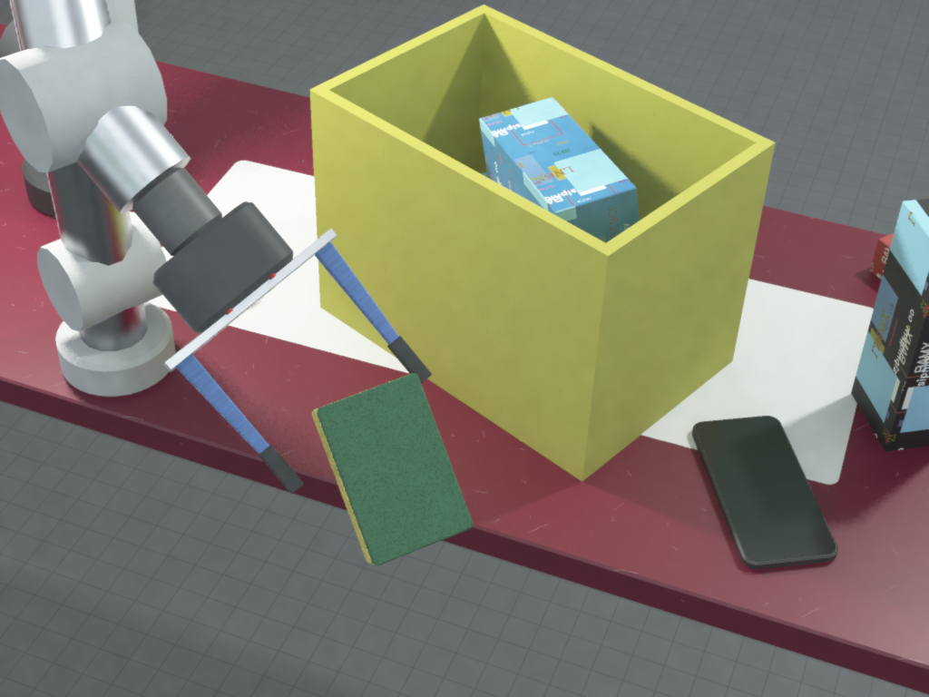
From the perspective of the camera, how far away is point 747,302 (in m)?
1.322

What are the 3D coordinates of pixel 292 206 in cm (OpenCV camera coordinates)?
(-16.4, -13.6, 141.4)

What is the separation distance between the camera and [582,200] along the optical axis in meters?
1.085

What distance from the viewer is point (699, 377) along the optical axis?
4.021ft

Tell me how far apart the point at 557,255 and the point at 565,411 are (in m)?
0.139

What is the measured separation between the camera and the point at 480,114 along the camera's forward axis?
1.324m

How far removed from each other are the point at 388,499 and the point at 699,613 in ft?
0.962

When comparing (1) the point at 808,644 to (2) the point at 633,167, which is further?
(2) the point at 633,167

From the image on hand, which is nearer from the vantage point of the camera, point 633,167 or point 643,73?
point 633,167

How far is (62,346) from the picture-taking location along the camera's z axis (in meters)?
1.200

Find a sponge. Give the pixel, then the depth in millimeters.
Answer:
(392, 469), 911 millimeters

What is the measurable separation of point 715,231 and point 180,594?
1.189 metres

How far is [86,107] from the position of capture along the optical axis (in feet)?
2.848

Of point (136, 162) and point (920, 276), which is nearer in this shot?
point (136, 162)

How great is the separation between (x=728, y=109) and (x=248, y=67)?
1011 millimetres

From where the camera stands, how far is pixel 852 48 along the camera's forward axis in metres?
3.268

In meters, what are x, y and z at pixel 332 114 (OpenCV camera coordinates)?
(-0.103, -0.182, 1.151)

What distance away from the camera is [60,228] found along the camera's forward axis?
44.53 inches
